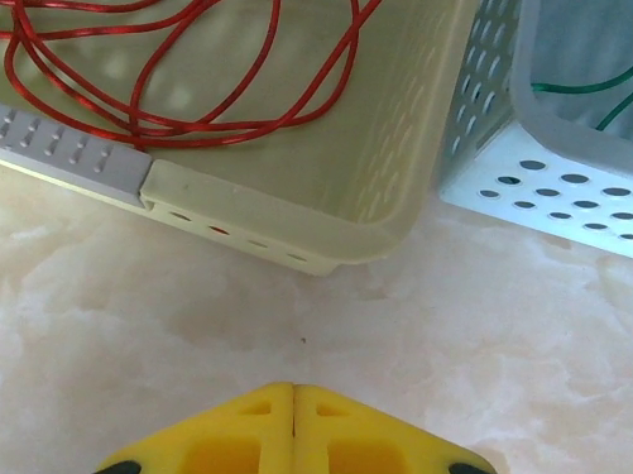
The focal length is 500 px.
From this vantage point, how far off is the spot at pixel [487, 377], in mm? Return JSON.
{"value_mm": 199}
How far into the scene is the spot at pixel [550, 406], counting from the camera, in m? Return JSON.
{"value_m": 0.199}
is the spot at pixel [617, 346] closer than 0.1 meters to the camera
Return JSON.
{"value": false}
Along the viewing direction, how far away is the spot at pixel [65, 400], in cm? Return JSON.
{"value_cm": 17.4}
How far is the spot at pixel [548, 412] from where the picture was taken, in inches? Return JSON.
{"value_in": 7.8}
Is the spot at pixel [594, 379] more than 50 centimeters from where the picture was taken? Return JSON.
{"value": false}
